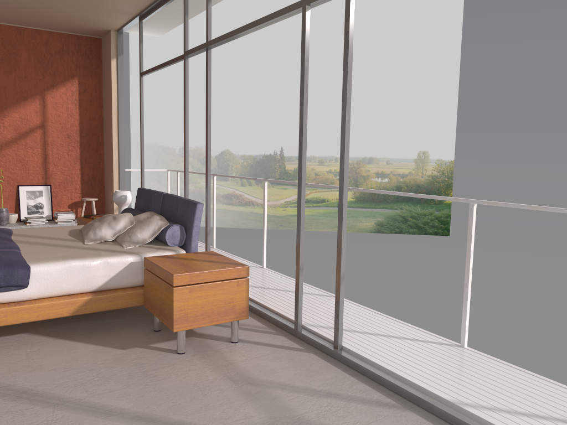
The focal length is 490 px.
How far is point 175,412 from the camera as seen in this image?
2.56 m

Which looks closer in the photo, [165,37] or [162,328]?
[162,328]

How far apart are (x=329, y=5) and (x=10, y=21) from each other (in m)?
18.6

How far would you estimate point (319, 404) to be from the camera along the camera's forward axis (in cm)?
267

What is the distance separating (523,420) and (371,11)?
914 inches

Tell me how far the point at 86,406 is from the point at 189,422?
1.93ft

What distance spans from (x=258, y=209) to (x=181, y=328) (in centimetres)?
2141

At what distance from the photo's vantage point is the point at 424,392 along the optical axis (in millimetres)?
2737

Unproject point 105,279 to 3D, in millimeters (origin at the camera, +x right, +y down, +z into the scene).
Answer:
(-1323, 500, 3650)

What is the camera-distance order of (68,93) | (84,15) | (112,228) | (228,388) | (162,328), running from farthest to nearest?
(68,93)
(84,15)
(112,228)
(162,328)
(228,388)

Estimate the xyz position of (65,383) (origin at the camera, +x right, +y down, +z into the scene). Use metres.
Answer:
(-1.27, 1.00, 2.85)

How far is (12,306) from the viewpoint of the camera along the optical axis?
3.28 meters

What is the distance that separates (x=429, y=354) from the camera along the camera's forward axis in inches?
126

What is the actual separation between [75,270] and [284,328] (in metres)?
1.60

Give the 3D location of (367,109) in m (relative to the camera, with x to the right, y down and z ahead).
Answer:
(4.03, -4.93, 23.46)

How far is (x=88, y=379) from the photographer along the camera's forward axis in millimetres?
2916

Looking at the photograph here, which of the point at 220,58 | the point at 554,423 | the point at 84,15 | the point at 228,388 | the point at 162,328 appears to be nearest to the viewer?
the point at 554,423

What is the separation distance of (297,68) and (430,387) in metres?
22.3

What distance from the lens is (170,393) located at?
2.77 metres

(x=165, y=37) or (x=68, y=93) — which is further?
(x=165, y=37)

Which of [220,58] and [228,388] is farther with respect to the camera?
[220,58]

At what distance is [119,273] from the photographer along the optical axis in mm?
3698

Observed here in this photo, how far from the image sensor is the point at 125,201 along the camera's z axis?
18.3 feet
